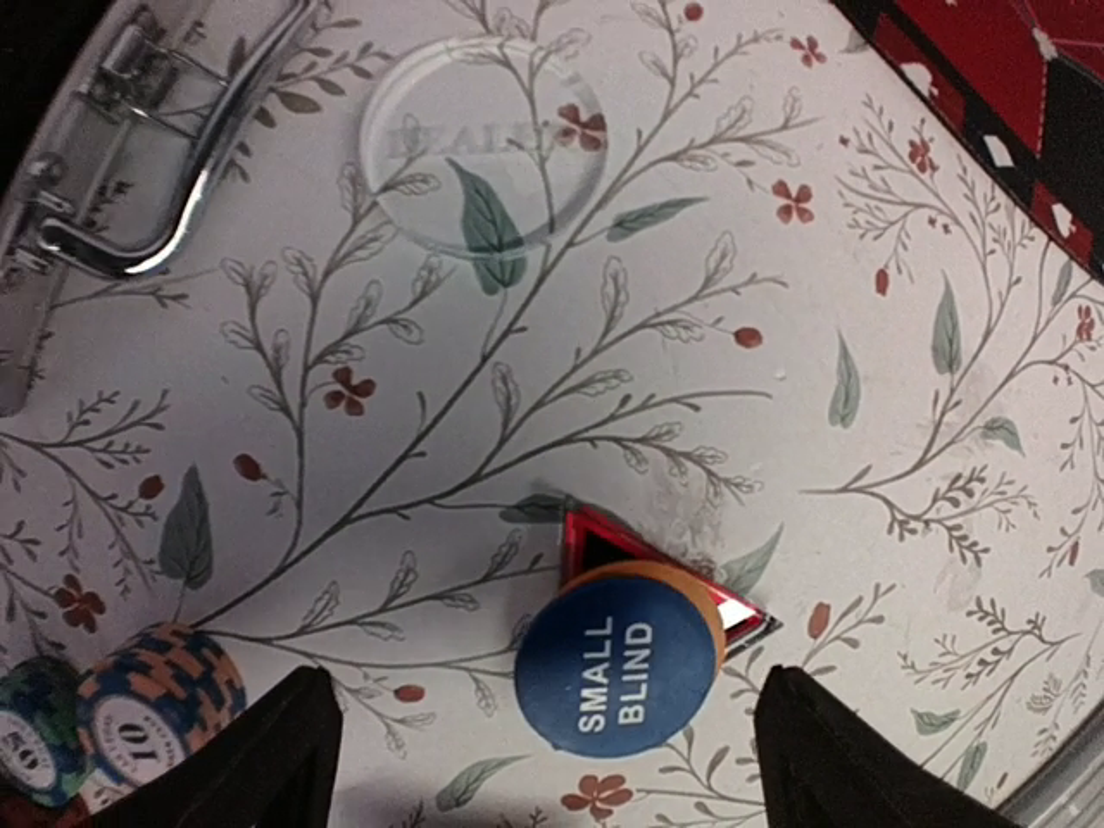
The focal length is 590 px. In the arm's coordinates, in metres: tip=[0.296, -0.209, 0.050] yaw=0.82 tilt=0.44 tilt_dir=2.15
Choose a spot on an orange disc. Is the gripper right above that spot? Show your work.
Orange disc: pixel (673, 577)
Going straight down, the gripper lands at: (532, 635)
Error right in the image ≈ 0.034 m
Error up in the image ≈ 0.011 m
Image right, in the arm's axes = (cos(yaw), sin(yaw)) = (cos(0.82), sin(0.82)) = (0.682, 0.731)
Image up, in the arm's axes = (-sin(yaw), cos(yaw)) = (-0.731, 0.682)
Move = error right × image right + error up × image up = 0.034 × (0.682, 0.731) + 0.011 × (-0.731, 0.682) = (0.015, 0.032) m
New position = tip + move = (0.296, -0.209) + (0.015, 0.032) = (0.311, -0.177) m
Length of the move = √(0.015² + 0.032²) = 0.035 m
Lined up (within 0.02 m)? 0.035 ≥ 0.02, so no
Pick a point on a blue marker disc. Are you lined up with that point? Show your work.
Blue marker disc: pixel (614, 668)
Going straight down, the gripper lands at: (532, 635)
Error right in the image ≈ 0.019 m
Error up in the image ≈ -0.010 m
Image right, in the arm's axes = (cos(yaw), sin(yaw)) = (cos(0.82), sin(0.82)) = (0.682, 0.731)
Image up, in the arm's axes = (-sin(yaw), cos(yaw)) = (-0.731, 0.682)
Move = error right × image right + error up × image up = 0.019 × (0.682, 0.731) + (-0.010) × (-0.731, 0.682) = (0.020, 0.007) m
New position = tip + move = (0.296, -0.209) + (0.020, 0.007) = (0.316, -0.202) m
Length of the move = √(0.020² + 0.007²) = 0.021 m
Lined up (within 0.02 m)? 0.021 ≥ 0.02, so no
